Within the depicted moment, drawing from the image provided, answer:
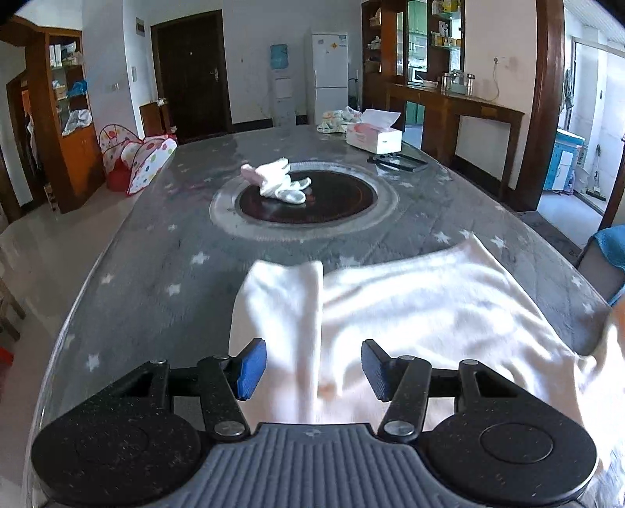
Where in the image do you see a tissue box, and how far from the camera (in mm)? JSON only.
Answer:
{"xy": [373, 135], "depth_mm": 619}

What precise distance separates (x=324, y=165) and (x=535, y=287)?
18.69 inches

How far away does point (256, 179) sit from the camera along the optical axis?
0.485 meters

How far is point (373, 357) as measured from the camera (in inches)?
4.51

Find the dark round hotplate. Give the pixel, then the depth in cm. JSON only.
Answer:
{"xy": [309, 199], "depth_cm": 46.7}

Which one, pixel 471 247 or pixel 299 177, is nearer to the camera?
pixel 471 247

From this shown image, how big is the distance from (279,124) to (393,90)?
2.402 metres

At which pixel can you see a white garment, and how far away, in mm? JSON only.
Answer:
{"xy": [410, 309], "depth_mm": 264}

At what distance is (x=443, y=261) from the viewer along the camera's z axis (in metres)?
0.318

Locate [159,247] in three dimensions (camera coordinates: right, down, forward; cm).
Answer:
(-22.2, -3.8, 37.3)

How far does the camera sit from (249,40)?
3.057m

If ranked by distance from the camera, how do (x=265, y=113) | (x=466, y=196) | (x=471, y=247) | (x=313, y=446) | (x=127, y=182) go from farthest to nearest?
1. (x=265, y=113)
2. (x=127, y=182)
3. (x=466, y=196)
4. (x=471, y=247)
5. (x=313, y=446)

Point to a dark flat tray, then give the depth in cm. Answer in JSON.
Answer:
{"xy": [397, 161], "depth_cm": 60.1}

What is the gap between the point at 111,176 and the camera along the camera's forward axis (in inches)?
100.78

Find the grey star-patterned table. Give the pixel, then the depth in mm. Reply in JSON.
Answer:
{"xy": [156, 254], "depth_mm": 363}

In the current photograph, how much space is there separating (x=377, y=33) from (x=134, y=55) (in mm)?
3322

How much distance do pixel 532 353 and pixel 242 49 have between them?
458.0 centimetres

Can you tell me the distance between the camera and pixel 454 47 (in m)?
1.980

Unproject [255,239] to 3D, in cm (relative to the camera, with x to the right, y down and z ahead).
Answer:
(-7.8, -4.6, 37.6)

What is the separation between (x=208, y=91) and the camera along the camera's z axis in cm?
348.9

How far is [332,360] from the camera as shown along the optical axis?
8.80 inches
